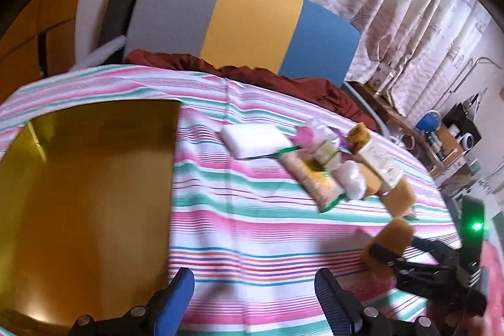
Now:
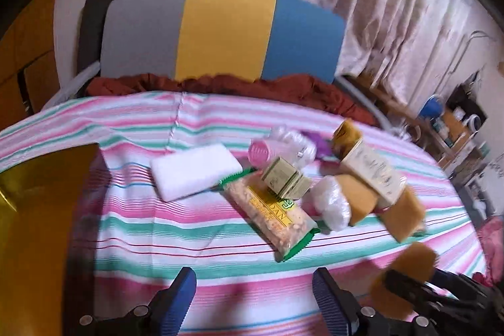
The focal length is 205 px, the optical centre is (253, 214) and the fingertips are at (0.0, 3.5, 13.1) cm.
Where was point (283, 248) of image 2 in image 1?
[324, 202]
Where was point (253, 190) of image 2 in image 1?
[303, 161]
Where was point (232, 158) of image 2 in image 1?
[283, 136]
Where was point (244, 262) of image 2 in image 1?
[298, 209]
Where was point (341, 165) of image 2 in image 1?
[355, 155]
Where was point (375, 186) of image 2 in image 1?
[380, 174]
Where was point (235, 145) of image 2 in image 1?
[279, 128]
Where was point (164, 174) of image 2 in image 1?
[238, 138]
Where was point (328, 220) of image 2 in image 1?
[349, 191]
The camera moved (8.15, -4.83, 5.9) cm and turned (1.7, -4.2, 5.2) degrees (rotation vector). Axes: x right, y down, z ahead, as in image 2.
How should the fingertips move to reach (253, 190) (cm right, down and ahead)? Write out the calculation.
Same point in image 1: (303, 161)
Lens distortion: small
With the camera's turn undone = (303, 161) rotated by (-1.7, 4.2, -5.2) degrees = (314, 161)
Parallax in x = 314 - 253 = 61 px
Pixels from centre = 314 - 253 = 61 px
Depth = (focal length * move right - pixels from centre * move ahead) / parallax = (205 * 8.15 - 61 * 5.9) / 61 = (1670.75 - 359.9) / 61 = 1310.85 / 61 = 21.5 cm
Right of the camera = (x - centre x) * depth / focal length = (253 - 253) * 21.5 / 205 = 0.0 cm
Down from the camera = (y - centre y) * depth / focal length = (190 - 214) * 21.5 / 205 = -2.5 cm
Offset = (right, down, depth) - fingertips = (0.0, -2.5, 21.5) - (0.0, 3.5, 13.1) = (0.0, -6.0, 8.4) cm
Between the fingers? no
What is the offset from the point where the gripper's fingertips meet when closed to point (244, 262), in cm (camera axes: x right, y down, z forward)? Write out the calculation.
Same point in image 1: (298, 209)
Lens distortion: small
With the camera's turn undone = (298, 209) rotated by (-1.7, 4.2, -5.2) degrees = (314, 210)
Parallax in x = 314 - 244 = 70 px
Pixels from centre = 314 - 253 = 61 px
Depth = (focal length * move right - pixels from centre * move ahead) / parallax = (205 * 8.15 - 61 * 5.9) / 70 = (1670.75 - 359.9) / 70 = 1310.85 / 70 = 18.7 cm
Right of the camera = (x - centre x) * depth / focal length = (244 - 253) * 18.7 / 205 = -0.8 cm
Down from the camera = (y - centre y) * depth / focal length = (262 - 214) * 18.7 / 205 = 4.4 cm
Offset = (right, down, depth) - fingertips = (-0.8, 4.4, 18.7) - (0.0, 3.5, 13.1) = (-0.8, 0.9, 5.6) cm
Between the fingers? no
